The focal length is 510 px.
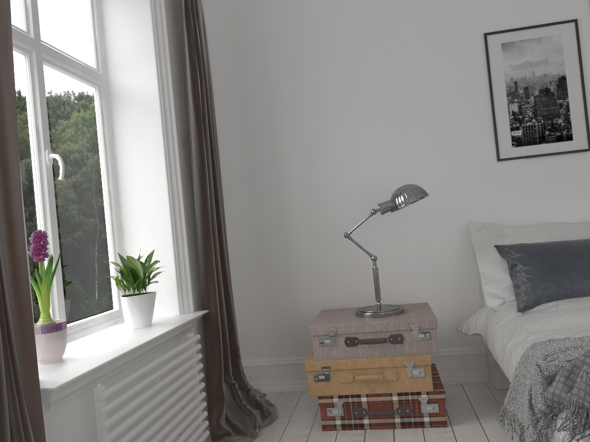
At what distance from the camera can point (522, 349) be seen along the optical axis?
2.16 metres

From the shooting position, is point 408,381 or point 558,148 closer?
point 408,381

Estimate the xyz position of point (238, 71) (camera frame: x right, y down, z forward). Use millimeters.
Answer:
(-387, -1019, 3483)

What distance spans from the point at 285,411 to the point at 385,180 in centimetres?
156

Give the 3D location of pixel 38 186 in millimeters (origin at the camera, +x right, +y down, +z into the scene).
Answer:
(-1079, -147, 2148)

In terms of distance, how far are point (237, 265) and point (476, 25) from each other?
7.19 ft

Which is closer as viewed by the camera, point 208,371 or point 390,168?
point 208,371

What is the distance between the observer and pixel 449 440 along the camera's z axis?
2.41m

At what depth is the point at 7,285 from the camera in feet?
4.42

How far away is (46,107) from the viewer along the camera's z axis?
2272mm

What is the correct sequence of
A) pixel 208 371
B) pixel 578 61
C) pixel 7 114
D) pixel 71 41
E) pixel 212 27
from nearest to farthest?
1. pixel 7 114
2. pixel 71 41
3. pixel 208 371
4. pixel 578 61
5. pixel 212 27

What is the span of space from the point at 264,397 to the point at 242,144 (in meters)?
1.67

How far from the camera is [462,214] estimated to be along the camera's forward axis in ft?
10.6

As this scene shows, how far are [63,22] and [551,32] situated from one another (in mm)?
2783

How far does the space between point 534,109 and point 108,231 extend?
2.61m

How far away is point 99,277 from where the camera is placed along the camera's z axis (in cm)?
255

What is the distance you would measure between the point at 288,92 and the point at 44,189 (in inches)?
69.9

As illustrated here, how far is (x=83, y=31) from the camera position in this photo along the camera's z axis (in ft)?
8.63

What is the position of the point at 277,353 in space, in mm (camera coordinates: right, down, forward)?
(-118, 889, 3434)

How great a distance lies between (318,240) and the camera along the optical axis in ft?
11.1

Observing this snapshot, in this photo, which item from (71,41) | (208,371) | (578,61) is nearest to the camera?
(71,41)

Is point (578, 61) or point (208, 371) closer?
point (208, 371)

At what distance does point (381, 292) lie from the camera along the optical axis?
332 cm
